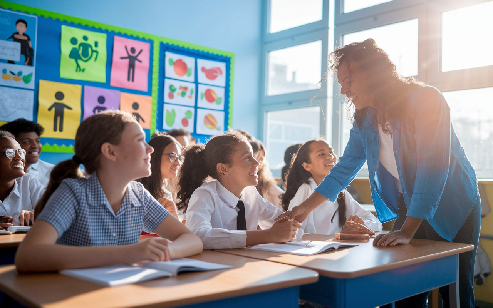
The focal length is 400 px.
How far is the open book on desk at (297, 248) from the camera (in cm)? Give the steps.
Opposite edges: (252, 246), (355, 245)
True span ≈ 35.7 cm
Span in pixels = √((355 − 252)² + (246 − 245)²) = 103 px
Depth = focal length × true span / span in pixels = 400 × 35.7 / 103 = 138.6 cm
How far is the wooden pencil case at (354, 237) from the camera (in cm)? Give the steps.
Opposite edges: (334, 236), (370, 237)
True span ≈ 14.4 cm
Span in pixels = √((370 − 334)² + (237 − 236)²) = 36 px
Depth = focal length × true span / span in pixels = 400 × 14.4 / 36 = 160.0 cm
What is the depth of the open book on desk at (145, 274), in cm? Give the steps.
Opposite edges: (79, 278), (226, 265)
True span ≈ 34.0 cm
Span in pixels = √((226 − 79)² + (278 − 265)²) = 148 px
Depth = focal length × true span / span in pixels = 400 × 34.0 / 148 = 91.9 cm
